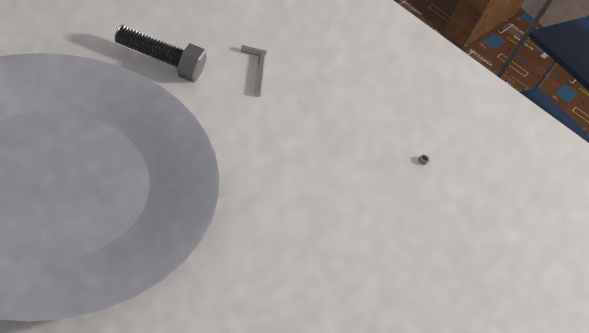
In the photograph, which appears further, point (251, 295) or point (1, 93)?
point (1, 93)

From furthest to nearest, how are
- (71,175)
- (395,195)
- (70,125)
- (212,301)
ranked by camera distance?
(395,195) > (70,125) > (71,175) > (212,301)

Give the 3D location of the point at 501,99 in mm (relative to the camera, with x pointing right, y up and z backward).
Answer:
(252, 81, -742)

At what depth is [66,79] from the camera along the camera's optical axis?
1.826ft

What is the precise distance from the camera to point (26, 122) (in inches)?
20.70

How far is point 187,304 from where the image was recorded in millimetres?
460

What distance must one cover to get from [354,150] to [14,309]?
344 mm

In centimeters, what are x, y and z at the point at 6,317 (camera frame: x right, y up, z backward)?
(-18.7, -9.8, -39.7)

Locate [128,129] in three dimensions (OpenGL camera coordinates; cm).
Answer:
(-14.9, 3.3, -54.8)

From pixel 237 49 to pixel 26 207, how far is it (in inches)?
11.52

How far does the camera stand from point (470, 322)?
1.698ft

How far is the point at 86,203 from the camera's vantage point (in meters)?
0.489

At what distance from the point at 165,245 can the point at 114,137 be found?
0.126 metres

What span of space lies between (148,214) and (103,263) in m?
0.058

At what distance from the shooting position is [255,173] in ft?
1.844

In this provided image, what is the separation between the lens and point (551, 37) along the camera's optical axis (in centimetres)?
155.2

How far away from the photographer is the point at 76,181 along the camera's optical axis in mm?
501

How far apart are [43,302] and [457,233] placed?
36.6cm

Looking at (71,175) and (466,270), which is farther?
(466,270)

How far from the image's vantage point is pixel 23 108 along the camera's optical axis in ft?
1.748

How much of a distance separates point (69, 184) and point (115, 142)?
60 mm

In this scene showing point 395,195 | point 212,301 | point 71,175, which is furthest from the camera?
point 395,195
